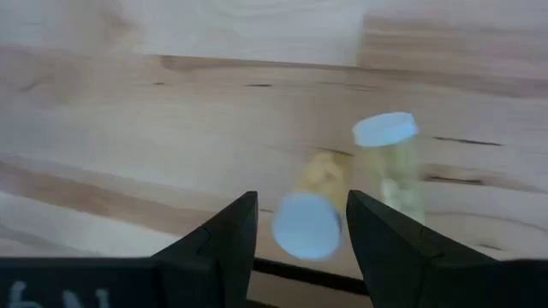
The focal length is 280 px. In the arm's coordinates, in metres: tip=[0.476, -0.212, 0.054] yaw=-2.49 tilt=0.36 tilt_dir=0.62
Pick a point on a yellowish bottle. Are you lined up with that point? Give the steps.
Yellowish bottle: at (305, 226)
Going straight down, the gripper lands at: (302, 202)
Offset right in the image ~ 0.003 m
Offset up in the image ~ -0.007 m
Image right, in the arm's axes = (cos(yaw), sin(yaw)) = (cos(-2.49), sin(-2.49)) = (-0.795, -0.606)
Image up, in the arm's axes = (-sin(yaw), cos(yaw)) = (0.606, -0.795)
Move = offset right * image right + offset up * image up = 0.003 * (-0.795, -0.606) + (-0.007) * (0.606, -0.795) = (-0.007, 0.004) m
Goal = tip + move = (0.476, -0.212) + (-0.007, 0.004) = (0.469, -0.208) m
Distance to move = sqrt((-0.007)**2 + 0.004**2) = 0.008 m
Lined up (within 0.02 m)? 0.008 < 0.02, so yes
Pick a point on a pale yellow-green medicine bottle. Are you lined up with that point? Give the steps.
Pale yellow-green medicine bottle: at (385, 133)
Going straight down, the gripper lands at: (302, 202)
Offset right in the image ~ 0.028 m
Offset up in the image ~ 0.018 m
Image right, in the arm's axes = (cos(yaw), sin(yaw)) = (cos(-2.49), sin(-2.49)) = (-0.795, -0.606)
Image up, in the arm's axes = (-sin(yaw), cos(yaw)) = (0.606, -0.795)
Move = offset right * image right + offset up * image up = 0.028 * (-0.795, -0.606) + 0.018 * (0.606, -0.795) = (-0.011, -0.031) m
Goal = tip + move = (0.476, -0.212) + (-0.011, -0.031) = (0.465, -0.243) m
Distance to move = sqrt((-0.011)**2 + (-0.031)**2) = 0.033 m
Lined up (within 0.02 m)? 0.033 >= 0.02, so no
